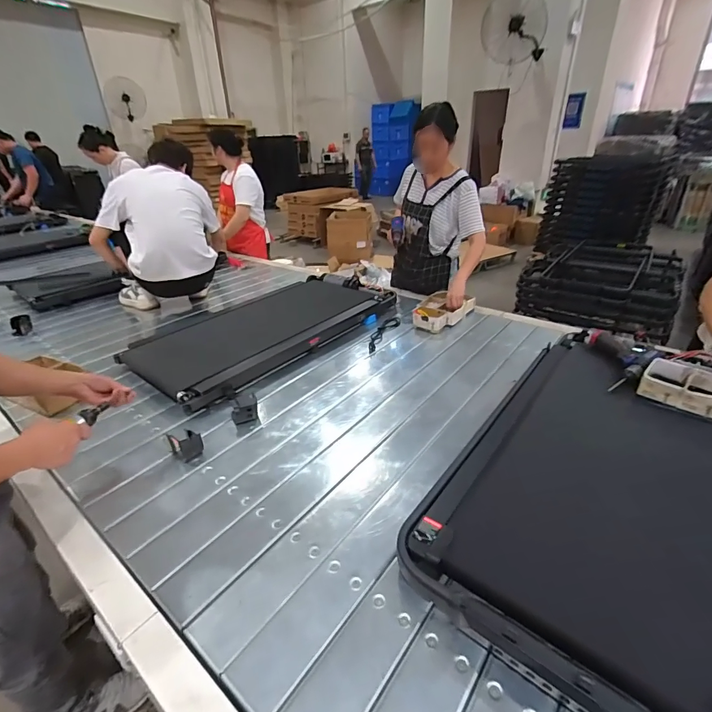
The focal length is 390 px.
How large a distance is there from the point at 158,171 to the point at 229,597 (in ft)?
5.97

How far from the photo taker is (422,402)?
1.23m

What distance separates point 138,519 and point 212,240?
70.60 inches

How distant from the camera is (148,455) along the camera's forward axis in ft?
3.46

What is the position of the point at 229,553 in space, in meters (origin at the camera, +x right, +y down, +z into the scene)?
(-0.244, 0.382, 0.763)

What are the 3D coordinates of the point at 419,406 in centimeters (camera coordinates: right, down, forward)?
(19.5, 15.6, 121.0)

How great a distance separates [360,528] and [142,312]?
70.67 inches

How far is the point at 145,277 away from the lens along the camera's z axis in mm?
1800

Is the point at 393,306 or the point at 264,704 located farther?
the point at 393,306

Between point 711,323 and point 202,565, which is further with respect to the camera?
point 711,323

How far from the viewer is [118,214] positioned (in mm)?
1838

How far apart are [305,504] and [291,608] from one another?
0.23 meters

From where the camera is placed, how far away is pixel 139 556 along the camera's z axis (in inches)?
30.21

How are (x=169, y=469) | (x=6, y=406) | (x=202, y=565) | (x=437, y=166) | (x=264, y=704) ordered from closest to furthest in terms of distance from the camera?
(x=264, y=704) → (x=202, y=565) → (x=169, y=469) → (x=6, y=406) → (x=437, y=166)

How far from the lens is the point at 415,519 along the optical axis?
719 millimetres

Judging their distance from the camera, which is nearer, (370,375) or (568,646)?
(568,646)

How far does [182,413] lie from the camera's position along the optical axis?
1173mm

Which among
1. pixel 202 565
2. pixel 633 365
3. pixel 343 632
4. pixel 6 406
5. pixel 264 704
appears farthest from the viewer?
pixel 6 406

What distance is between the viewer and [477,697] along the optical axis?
1.790 feet

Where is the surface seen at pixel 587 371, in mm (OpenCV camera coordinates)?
(648, 43, 1096)

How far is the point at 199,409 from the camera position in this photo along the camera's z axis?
1159 mm

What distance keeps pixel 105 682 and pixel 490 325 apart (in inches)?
68.75

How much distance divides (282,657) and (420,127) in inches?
72.18
